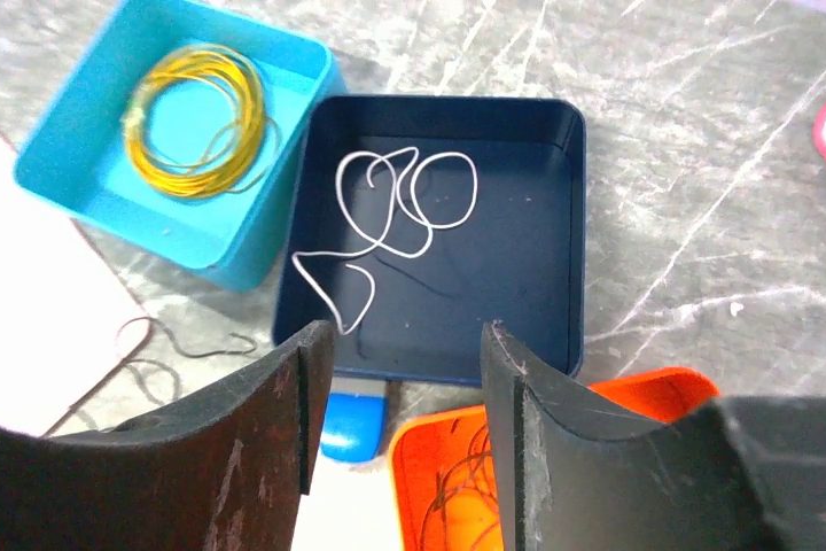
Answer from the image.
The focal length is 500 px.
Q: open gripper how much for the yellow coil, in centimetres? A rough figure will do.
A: 12 cm
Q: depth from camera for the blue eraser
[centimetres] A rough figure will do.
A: 32 cm
